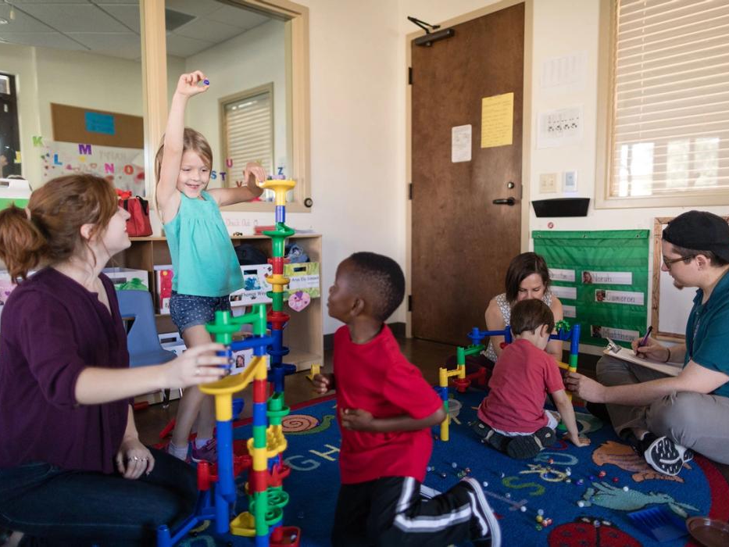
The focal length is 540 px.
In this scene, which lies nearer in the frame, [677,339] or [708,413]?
[708,413]

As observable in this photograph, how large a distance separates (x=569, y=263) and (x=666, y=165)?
82 centimetres

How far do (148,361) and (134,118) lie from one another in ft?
11.5

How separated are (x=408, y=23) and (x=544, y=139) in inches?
65.6

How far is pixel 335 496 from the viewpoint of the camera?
1831mm

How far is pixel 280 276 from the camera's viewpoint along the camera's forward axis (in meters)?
1.87

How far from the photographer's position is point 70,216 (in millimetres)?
1254

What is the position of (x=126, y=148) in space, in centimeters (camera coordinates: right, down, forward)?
(-215, -113, 496)

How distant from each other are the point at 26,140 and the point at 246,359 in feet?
10.4

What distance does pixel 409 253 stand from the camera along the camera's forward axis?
457cm

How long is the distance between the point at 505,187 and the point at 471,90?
0.80 metres

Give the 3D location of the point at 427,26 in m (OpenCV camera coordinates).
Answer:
(0.50, -1.94, 4.22)

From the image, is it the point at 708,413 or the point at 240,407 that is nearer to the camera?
the point at 708,413

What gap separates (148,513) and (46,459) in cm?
26

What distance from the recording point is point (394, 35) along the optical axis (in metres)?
4.48

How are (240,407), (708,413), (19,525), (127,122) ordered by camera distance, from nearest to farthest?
(19,525)
(708,413)
(240,407)
(127,122)

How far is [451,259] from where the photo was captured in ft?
13.9

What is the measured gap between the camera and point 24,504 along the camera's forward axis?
119 centimetres

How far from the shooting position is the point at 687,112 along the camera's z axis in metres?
3.01

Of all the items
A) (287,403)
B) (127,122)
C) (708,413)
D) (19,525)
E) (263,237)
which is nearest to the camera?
(19,525)

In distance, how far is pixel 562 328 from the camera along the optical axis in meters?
2.64

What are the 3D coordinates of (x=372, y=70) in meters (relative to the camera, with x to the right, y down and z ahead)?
(0.06, -1.63, 4.34)
